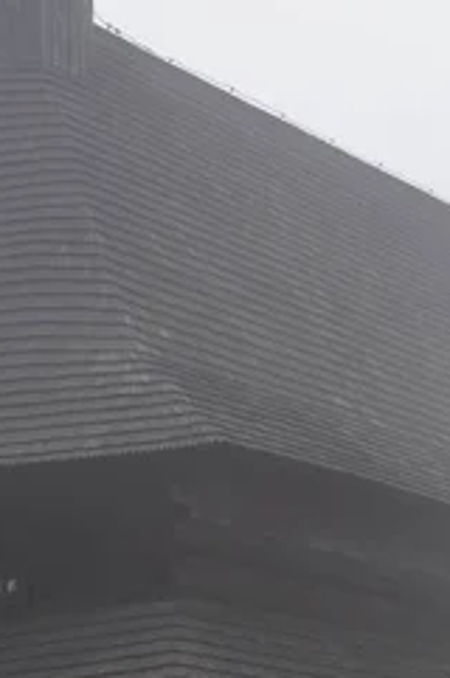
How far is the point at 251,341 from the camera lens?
21.9 m

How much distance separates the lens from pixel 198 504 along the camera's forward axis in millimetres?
19271

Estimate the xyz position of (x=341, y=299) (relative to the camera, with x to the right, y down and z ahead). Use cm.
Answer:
(147, -49, 2508)

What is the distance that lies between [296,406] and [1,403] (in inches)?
127

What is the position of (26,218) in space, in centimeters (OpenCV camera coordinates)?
(-220, -134, 2203)

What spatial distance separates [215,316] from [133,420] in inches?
124

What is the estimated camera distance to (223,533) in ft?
64.0

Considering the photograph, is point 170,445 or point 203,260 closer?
point 170,445

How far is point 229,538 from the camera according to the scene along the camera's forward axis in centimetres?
1957

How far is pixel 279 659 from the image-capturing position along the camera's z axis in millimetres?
18841

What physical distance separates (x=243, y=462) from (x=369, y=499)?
2232 millimetres

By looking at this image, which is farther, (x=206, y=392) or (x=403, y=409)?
(x=403, y=409)

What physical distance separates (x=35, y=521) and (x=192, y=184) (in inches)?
238

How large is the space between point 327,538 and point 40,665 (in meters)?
3.71

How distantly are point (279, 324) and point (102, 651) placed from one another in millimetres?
5738

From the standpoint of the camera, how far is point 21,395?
19861 mm

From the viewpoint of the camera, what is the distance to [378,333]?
82.3ft

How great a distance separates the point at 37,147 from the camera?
2284 centimetres

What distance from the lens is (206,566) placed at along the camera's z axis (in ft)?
63.3

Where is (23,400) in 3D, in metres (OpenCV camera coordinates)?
(-2.01, 0.62, 19.78)
